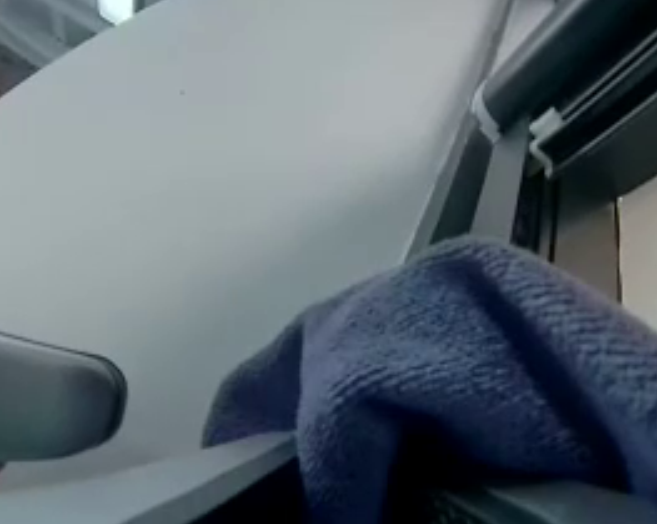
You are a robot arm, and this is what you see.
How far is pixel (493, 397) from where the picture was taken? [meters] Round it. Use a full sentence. From the viewpoint of this photo, pixel (493, 397) is 0.07 m away.
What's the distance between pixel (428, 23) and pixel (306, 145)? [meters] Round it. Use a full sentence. The vector from pixel (428, 23) to pixel (306, 145) has a length of 0.30 m.
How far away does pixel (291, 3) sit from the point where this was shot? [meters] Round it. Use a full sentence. Pixel (291, 3) appears at a camera distance of 0.33 m.
